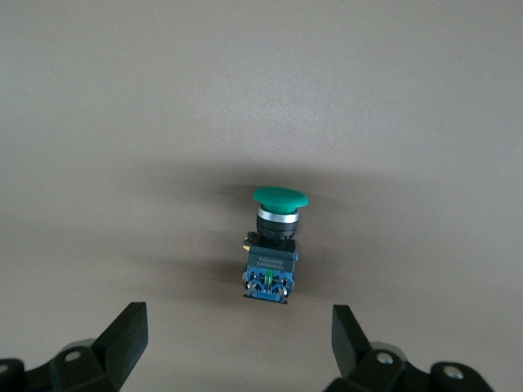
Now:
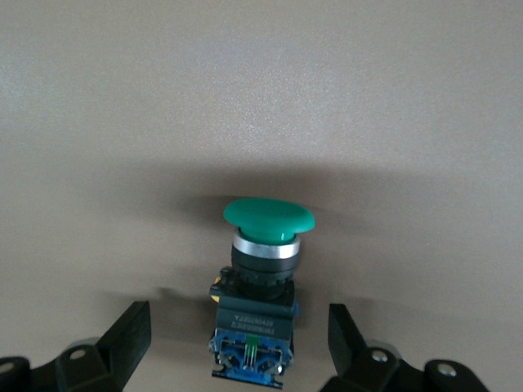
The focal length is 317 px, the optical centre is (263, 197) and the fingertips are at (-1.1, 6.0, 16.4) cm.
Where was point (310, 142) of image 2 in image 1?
[306, 152]
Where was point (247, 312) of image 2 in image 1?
[267, 255]
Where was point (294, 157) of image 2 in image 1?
[296, 161]
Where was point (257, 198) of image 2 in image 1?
[271, 186]
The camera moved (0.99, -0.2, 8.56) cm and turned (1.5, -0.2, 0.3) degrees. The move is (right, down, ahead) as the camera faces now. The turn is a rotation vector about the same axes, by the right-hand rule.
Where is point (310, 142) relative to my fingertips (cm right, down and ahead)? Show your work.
Same point in image 1: (306, 152)
Lens distortion: small
Corrected for the turn = (306, 152) rotated by (-1.5, 0.2, -0.3) degrees = (307, 160)
Shift in y = 160 − 142 = 18 px
Pixels from centre = 160 − 197 = -37 px
Depth = (focal length × move down − pixels from centre × move ahead) / shift = (317 × (-0.2) − (-37) × 8.56) / 18 = (-63.4 − (-316.72)) / 18 = 253.32 / 18 = 14.1 cm
Right of the camera = (x − centre x) × depth / focal length = (310 − 263) × 14.1 / 317 = 2.1 cm
Down from the camera = (y − centre y) × depth / focal length = (142 − 197) × 14.1 / 317 = -2.4 cm
Offset = (right, down, depth) − fingertips = (2.1, -2.4, 14.1) − (-1.1, 6.0, 16.4) = (3.2, -8.4, -2.3) cm
Between the fingers? no
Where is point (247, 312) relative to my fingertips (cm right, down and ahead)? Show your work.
Same point in image 1: (267, 255)
Lens distortion: small
Corrected for the turn = (267, 255) rotated by (-1.5, 0.2, -0.3) degrees = (268, 264)
Shift in y = 264 − 312 = -48 px
Pixels from centre = 264 − 197 = 67 px
Depth = (focal length × move down − pixels from centre × move ahead) / shift = (317 × (-0.2) − 67 × 8.56) / (-48) = (-63.4 − 573.52) / (-48) = -636.92 / (-48) = 13.3 cm
Right of the camera = (x − centre x) × depth / focal length = (247 − 263) × 13.3 / 317 = -0.7 cm
Down from the camera = (y − centre y) × depth / focal length = (312 − 197) × 13.3 / 317 = 4.8 cm
Offset = (right, down, depth) − fingertips = (-0.7, 4.8, 13.3) − (-1.1, 6.0, 16.4) = (0.4, -1.2, -3.1) cm
Between the fingers? maybe
